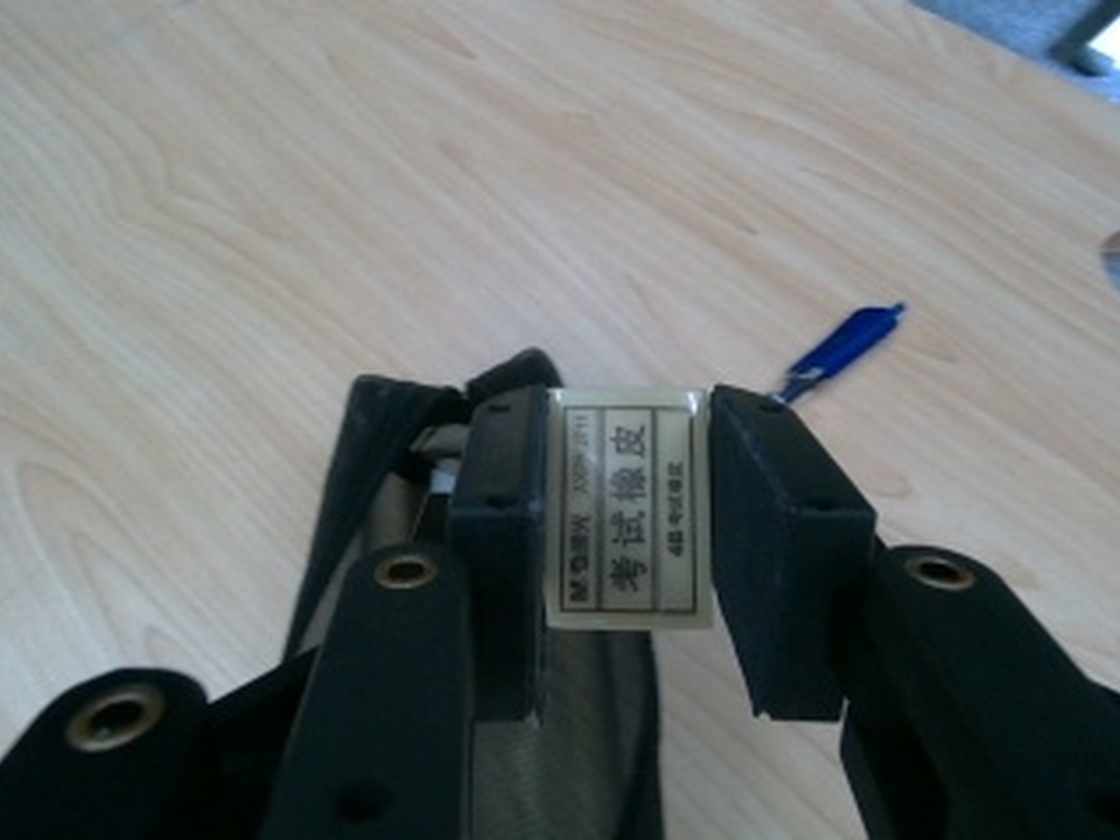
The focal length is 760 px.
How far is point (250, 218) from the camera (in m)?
0.343
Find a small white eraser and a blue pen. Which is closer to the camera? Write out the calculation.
Small white eraser: at (628, 568), depth ≈ 9.7 cm
Blue pen: at (869, 323), depth ≈ 30.2 cm
Comparison: 9.7 < 30.2
Answer: small white eraser
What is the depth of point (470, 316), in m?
0.317
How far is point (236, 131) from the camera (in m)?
0.370
